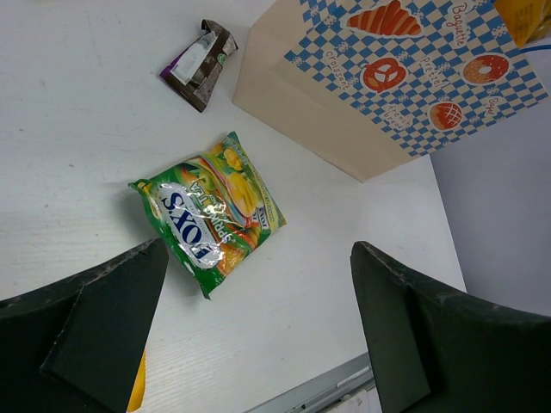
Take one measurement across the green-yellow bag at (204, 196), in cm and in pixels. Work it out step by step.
Physical span ≈ 12.5 cm
Edges: (183, 160), (241, 261)
Apparent span = √((241 − 183)² + (261 − 160)²) = 116 px
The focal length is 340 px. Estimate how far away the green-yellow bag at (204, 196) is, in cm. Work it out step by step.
Distance from the camera = focal length × physical span / apparent span = 340 × 12.5 / 116 = 36.6 cm
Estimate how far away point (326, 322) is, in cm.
46.5
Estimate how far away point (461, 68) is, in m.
0.387
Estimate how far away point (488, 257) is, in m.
0.763
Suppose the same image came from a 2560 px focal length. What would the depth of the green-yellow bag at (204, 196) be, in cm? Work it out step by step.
Distance from the camera = focal length × physical span / apparent span = 2560 × 12.5 / 116 = 275.9 cm
